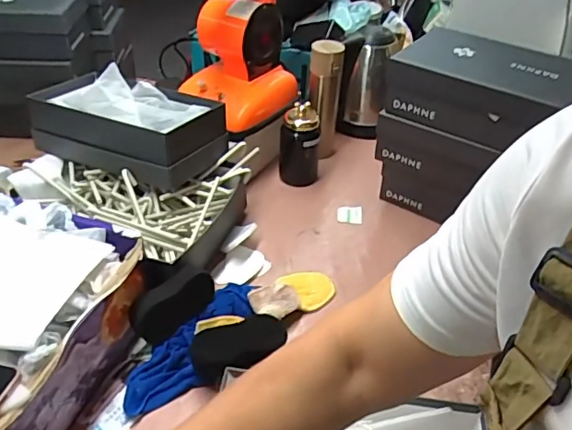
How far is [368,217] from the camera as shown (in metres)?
0.97

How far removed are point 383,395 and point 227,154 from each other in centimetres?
57.1

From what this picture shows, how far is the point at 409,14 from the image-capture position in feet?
4.47

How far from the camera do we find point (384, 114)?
0.89m

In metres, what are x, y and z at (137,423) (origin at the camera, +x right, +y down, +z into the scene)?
(-0.184, 0.258, 0.646)

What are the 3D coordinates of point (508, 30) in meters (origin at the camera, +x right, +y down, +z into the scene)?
(0.461, -0.380, 1.078)

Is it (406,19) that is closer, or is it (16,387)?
(16,387)

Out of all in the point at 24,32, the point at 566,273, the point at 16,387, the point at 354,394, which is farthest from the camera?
the point at 24,32

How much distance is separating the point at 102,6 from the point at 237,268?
0.70 meters

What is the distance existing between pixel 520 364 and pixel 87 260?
57.0cm

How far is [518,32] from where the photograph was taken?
1.08 m

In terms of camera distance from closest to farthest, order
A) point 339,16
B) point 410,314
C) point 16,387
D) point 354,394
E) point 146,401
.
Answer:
point 410,314 < point 354,394 < point 16,387 < point 146,401 < point 339,16

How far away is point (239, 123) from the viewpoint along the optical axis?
0.94 metres

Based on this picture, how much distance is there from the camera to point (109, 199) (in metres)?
0.83

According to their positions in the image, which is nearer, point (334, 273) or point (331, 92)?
point (334, 273)

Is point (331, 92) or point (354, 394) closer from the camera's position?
point (354, 394)

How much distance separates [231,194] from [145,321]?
262 millimetres

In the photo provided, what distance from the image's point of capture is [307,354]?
0.41 m

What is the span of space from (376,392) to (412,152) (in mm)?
579

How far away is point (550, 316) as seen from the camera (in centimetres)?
26.4

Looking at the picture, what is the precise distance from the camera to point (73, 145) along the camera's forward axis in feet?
2.76

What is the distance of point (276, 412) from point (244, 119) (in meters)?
0.64

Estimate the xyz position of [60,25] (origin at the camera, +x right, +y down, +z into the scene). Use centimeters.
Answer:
(-42.9, -36.0, 99.0)
